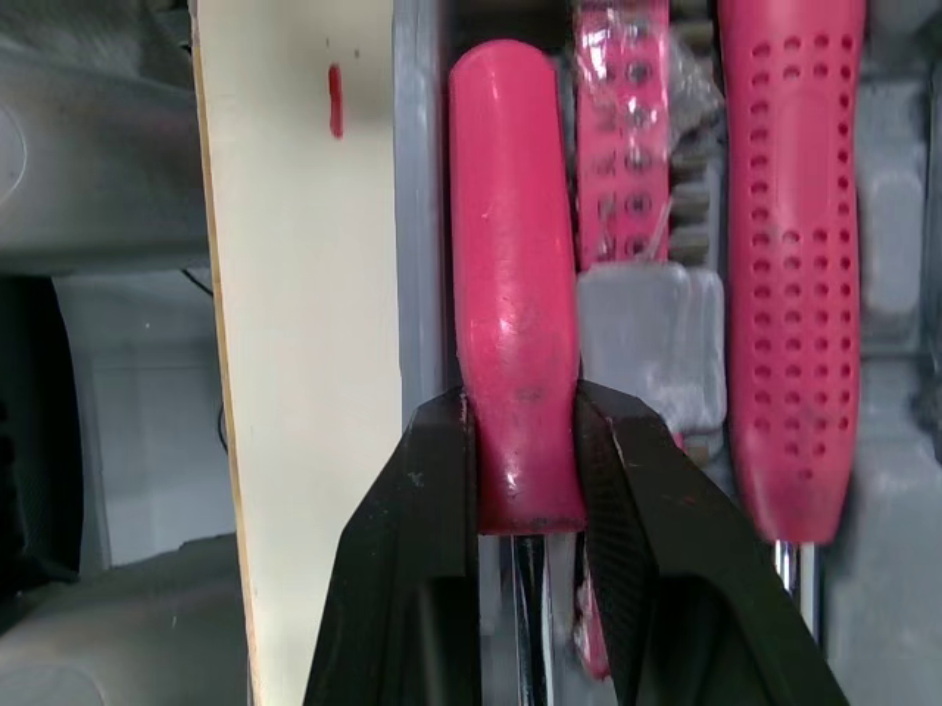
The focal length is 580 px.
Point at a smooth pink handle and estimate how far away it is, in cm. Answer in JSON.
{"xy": [511, 231], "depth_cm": 9.0}
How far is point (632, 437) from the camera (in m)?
0.07
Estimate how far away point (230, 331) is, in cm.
13.8
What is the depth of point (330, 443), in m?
0.14
